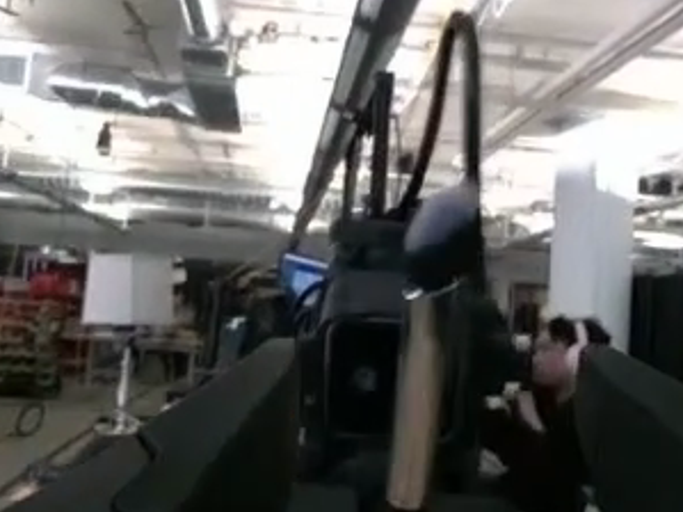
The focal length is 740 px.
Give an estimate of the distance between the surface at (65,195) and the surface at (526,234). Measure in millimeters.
~3327 millimeters.

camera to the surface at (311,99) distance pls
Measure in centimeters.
~492 centimeters.

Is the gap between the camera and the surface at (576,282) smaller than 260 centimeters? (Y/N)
N.

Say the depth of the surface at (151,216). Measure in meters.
~5.55 meters.

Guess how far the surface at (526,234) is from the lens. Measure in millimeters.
~5216 millimeters.

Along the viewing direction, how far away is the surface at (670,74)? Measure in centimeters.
~425 centimeters.

